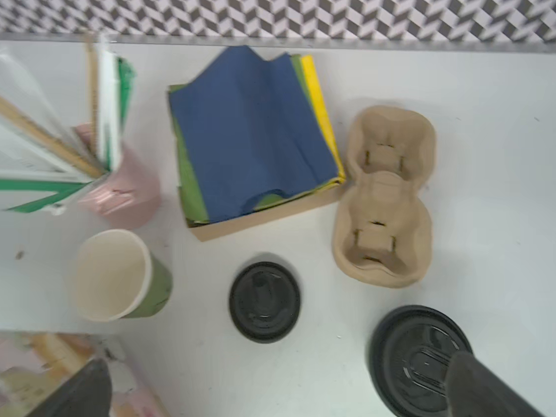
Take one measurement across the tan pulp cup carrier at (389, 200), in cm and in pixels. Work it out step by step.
Real size: about 21.7 cm
Edge pixels: (376, 285), (404, 109)
Size in pixels = sqrt((404 - 376)^2 + (285 - 109)^2) = 178 px
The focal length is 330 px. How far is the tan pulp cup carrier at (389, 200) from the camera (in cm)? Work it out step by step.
Depth = focal length * real size / size in pixels = 330 * 21.7 / 178 = 40.2 cm
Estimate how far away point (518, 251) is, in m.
0.422
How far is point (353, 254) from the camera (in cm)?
39.9
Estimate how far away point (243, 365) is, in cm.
39.2
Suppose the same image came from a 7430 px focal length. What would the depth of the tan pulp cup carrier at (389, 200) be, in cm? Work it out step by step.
Depth = focal length * real size / size in pixels = 7430 * 21.7 / 178 = 905.8 cm
